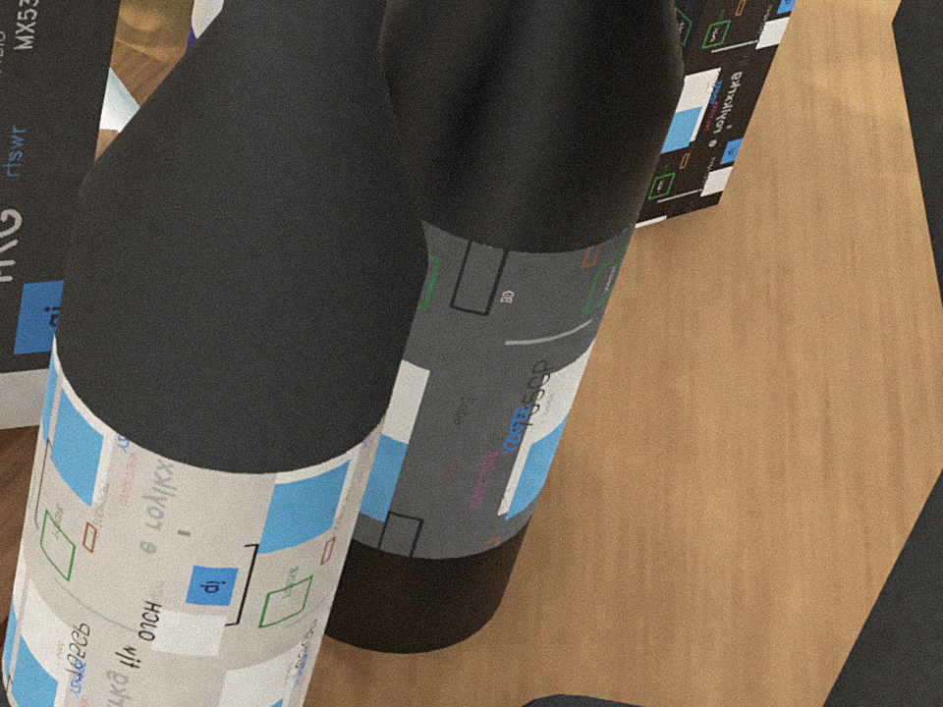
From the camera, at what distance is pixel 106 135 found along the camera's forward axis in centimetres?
77.2

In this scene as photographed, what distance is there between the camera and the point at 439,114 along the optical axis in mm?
573

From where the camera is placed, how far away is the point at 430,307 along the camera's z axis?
60.6 centimetres

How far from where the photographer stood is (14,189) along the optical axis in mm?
639

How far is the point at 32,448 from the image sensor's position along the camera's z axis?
698mm

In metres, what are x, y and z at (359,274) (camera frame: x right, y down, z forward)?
(-0.023, -0.016, 0.493)

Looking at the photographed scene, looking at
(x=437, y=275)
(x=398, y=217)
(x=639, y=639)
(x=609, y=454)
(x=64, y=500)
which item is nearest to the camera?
(x=398, y=217)

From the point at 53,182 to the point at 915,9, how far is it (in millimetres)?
248

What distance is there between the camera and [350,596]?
2.212 feet

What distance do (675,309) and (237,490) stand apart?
1.130ft

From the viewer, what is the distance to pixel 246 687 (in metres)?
0.564

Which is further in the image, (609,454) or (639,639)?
(609,454)

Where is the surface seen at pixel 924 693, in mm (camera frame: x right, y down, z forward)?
(92, 69, 491)

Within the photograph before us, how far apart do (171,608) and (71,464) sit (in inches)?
1.56

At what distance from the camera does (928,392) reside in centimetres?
83.4

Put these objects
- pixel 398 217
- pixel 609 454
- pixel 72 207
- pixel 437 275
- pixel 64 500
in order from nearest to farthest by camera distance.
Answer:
pixel 398 217
pixel 64 500
pixel 437 275
pixel 72 207
pixel 609 454

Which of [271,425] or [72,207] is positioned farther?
[72,207]

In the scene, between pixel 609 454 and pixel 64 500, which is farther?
pixel 609 454

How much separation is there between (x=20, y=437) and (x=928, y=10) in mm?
286

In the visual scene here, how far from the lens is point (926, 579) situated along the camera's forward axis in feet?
1.652

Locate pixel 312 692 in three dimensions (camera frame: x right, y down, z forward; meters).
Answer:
(-0.044, 0.094, 0.670)

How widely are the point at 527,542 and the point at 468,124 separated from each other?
198 mm

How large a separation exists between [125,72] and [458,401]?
0.892 ft
